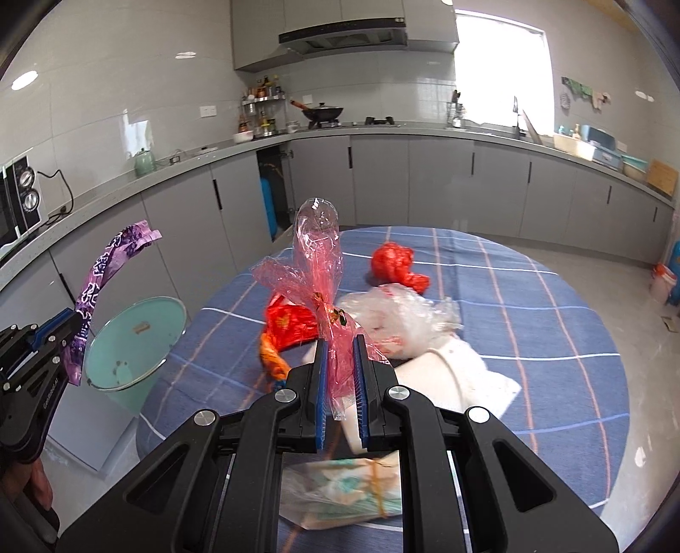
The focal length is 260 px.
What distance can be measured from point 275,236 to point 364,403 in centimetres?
185.2

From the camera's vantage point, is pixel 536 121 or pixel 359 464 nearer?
pixel 359 464

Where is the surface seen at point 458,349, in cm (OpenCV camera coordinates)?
(11.7, 6.8, 22.6)

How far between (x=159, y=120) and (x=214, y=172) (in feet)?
2.393

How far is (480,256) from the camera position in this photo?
40.7 cm

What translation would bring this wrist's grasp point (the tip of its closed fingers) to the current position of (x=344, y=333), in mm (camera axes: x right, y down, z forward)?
(3, -9, 1)

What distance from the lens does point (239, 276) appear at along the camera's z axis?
0.406 m

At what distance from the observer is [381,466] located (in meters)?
0.126

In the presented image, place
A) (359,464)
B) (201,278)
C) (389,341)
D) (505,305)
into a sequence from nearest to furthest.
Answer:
1. (359,464)
2. (389,341)
3. (505,305)
4. (201,278)

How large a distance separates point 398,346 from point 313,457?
0.374 feet

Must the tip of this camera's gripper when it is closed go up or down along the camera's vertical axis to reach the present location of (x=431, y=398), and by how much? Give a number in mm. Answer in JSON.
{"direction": "down", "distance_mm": 48}

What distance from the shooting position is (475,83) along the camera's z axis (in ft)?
4.864

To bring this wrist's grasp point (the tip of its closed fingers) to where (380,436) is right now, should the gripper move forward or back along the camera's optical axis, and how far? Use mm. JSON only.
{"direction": "back", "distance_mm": 68}

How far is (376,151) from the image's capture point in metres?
1.559

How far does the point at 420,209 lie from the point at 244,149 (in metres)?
1.190

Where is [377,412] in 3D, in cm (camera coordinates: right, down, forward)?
(1.2, 3.9, 7.0)

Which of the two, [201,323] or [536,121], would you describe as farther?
[536,121]

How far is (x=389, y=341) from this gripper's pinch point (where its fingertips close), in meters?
0.077

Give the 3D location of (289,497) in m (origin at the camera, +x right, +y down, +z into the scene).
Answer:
(-0.029, 0.136, 0.118)

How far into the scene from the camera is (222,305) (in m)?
0.343

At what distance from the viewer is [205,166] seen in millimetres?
963

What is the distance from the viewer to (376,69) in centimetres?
164.8

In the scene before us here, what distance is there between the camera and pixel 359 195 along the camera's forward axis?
176.5cm

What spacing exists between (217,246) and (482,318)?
3.746ft

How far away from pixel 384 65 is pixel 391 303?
90.31 inches

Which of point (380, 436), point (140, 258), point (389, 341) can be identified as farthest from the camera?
point (140, 258)

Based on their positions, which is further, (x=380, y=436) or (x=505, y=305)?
(x=505, y=305)
